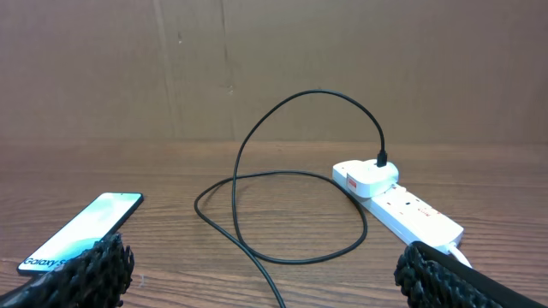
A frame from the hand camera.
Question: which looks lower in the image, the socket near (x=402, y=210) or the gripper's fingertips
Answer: the gripper's fingertips

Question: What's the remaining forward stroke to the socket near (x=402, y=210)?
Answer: around 0.223 meters

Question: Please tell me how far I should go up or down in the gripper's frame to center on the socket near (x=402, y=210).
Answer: down 0.144 meters

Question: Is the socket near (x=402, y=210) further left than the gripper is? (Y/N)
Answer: N

